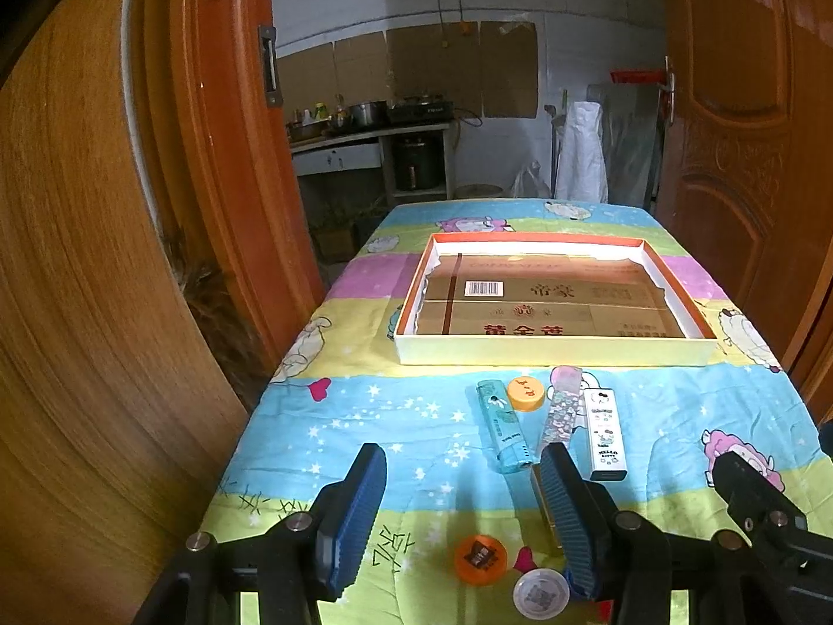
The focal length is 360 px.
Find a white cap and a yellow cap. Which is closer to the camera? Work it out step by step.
White cap: pixel (540, 592), depth ≈ 16.2 cm
Yellow cap: pixel (525, 392), depth ≈ 27.5 cm
Depths: 16.2 < 27.5
Answer: white cap
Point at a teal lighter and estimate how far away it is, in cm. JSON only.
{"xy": [500, 426], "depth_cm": 25.4}
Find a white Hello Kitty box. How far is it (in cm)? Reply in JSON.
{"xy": [605, 433], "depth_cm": 24.0}
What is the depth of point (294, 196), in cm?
34.2
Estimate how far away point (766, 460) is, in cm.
21.0
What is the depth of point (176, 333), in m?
0.20
